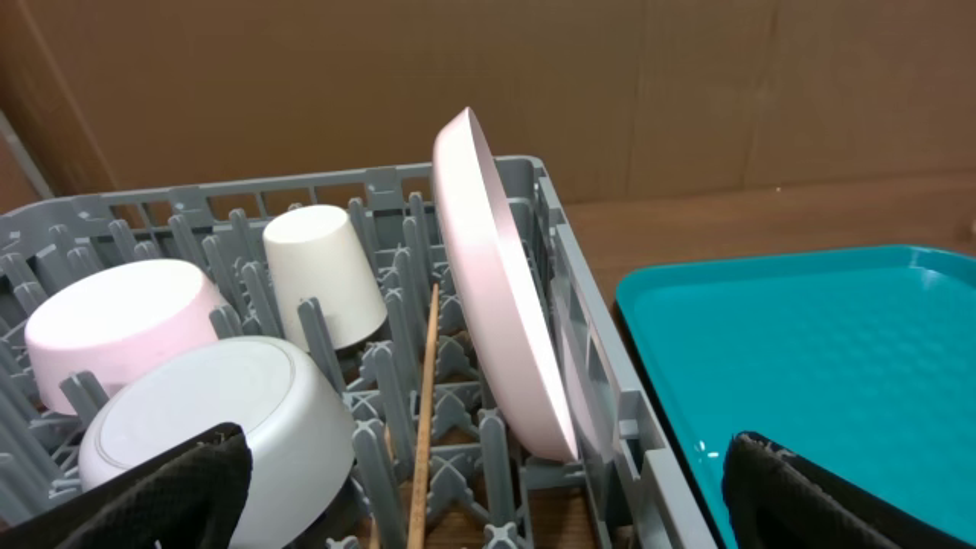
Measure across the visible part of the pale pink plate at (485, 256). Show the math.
Real size ≈ 14.5 cm
Edges: (448, 125), (546, 458)
Size in pixels = √((546 - 448)² + (458 - 125)²) = 347 px
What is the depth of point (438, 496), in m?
0.255
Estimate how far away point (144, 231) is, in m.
0.482
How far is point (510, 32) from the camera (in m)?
0.506
